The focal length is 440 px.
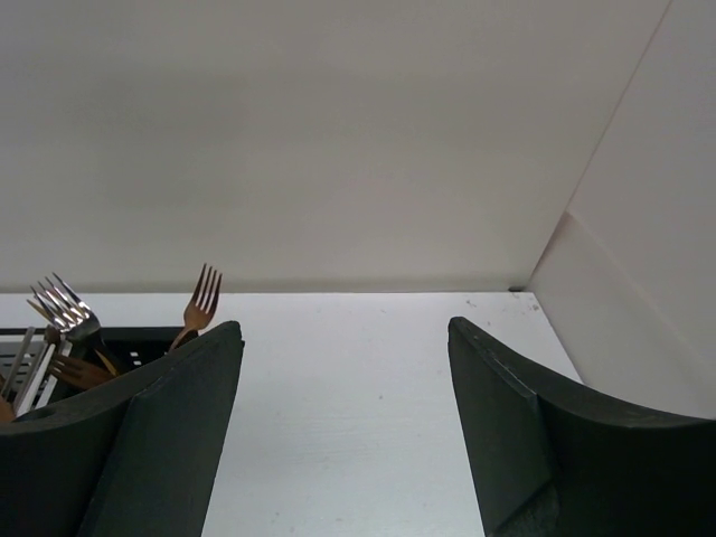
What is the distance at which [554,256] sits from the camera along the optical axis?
633mm

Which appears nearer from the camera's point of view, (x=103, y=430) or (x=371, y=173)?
(x=103, y=430)

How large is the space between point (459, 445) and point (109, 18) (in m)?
0.531

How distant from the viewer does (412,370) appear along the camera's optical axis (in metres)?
0.543

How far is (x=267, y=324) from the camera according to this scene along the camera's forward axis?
0.573m

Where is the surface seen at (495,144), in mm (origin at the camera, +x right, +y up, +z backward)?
(158, 149, -518)

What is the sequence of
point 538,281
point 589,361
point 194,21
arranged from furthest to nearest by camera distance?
1. point 538,281
2. point 589,361
3. point 194,21

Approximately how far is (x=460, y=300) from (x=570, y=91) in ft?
0.990

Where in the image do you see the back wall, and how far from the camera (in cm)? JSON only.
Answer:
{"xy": [336, 134], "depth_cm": 48.2}

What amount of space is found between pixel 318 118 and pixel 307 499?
15.06 inches

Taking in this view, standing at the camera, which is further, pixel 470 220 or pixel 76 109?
pixel 470 220

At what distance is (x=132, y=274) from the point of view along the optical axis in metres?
0.577

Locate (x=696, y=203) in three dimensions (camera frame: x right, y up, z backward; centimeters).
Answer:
(31.7, 6.5, -41.2)

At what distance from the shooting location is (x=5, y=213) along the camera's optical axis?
0.492 meters

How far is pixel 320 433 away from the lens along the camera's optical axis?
0.471 m

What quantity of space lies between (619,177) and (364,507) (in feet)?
1.487

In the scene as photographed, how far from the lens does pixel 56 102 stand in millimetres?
420

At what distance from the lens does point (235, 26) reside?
396mm
